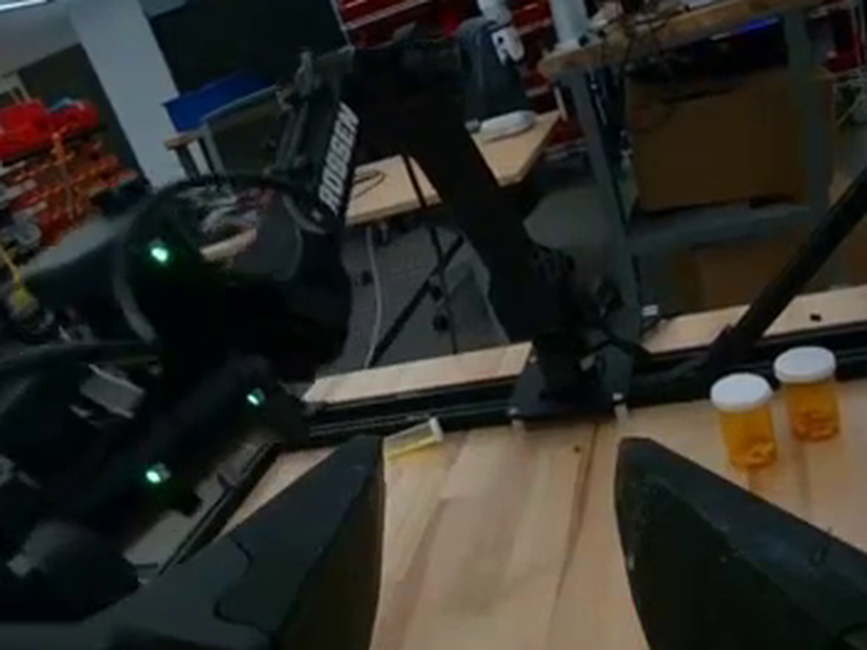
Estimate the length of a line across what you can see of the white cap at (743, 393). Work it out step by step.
Actual size ≈ 4.7 cm
Opposite edges: (710, 393), (772, 393)
Size in pixels = 772 − 710 = 62 px
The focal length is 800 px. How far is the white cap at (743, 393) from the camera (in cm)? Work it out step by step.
Depth = focal length × actual size / size in pixels = 800 × 4.7 / 62 = 60.6 cm
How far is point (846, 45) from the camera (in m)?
3.642
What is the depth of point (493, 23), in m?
2.357
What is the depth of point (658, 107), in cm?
232.7
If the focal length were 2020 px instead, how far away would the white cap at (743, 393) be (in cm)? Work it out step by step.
Depth = focal length × actual size / size in pixels = 2020 × 4.7 / 62 = 153.1 cm
